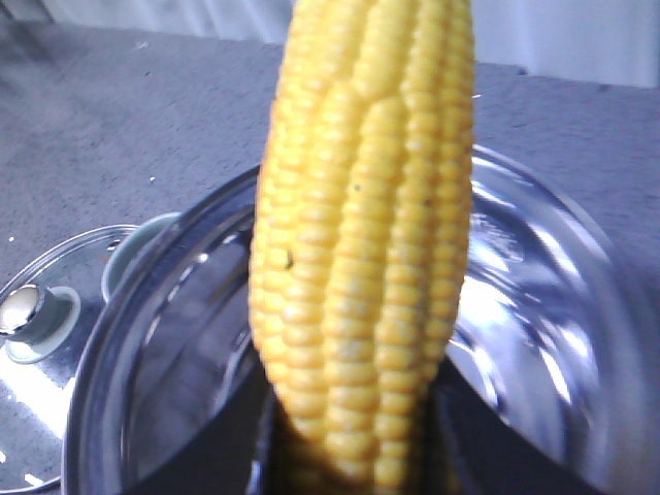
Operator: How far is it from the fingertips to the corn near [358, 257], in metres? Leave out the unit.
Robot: 0.046
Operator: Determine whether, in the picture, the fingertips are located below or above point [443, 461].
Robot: above
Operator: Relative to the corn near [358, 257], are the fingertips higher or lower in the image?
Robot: lower
